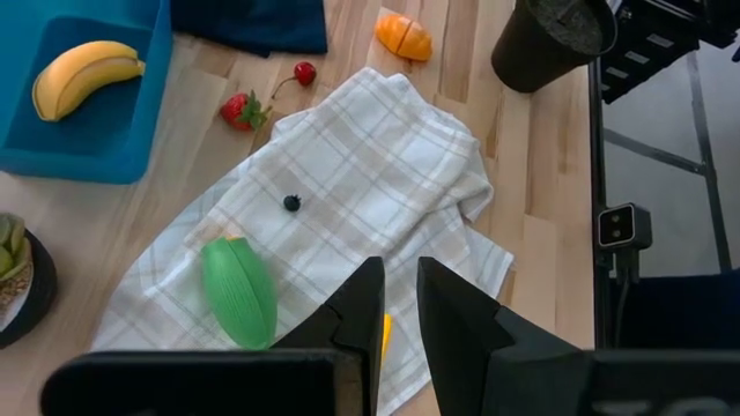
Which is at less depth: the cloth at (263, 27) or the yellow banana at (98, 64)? the yellow banana
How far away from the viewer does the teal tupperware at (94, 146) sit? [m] 0.324 m
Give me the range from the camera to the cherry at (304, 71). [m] 0.393 m
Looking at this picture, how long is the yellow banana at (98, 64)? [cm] 8.8 cm
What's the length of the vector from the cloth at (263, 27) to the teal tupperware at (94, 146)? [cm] 20.4 cm
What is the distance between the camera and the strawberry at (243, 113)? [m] 0.352 m
